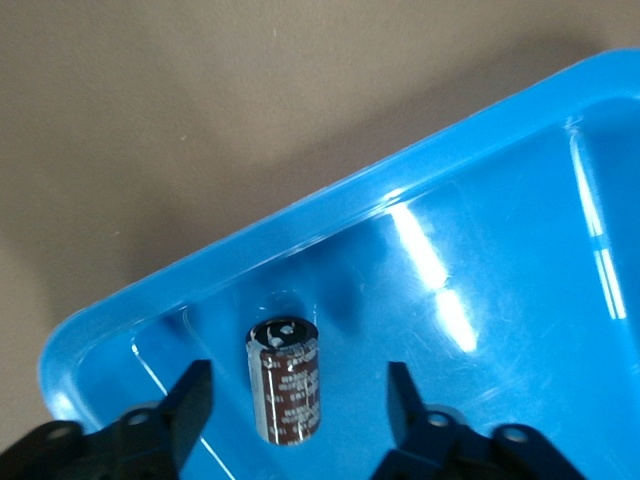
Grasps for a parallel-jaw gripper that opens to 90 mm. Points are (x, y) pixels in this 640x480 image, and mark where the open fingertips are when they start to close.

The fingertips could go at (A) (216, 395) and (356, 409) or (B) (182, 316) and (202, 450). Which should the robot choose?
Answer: A

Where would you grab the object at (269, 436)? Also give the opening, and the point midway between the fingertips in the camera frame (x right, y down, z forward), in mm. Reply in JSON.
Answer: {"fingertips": [[232, 370], [343, 364]], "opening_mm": 50, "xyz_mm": [-16, 55, 173]}

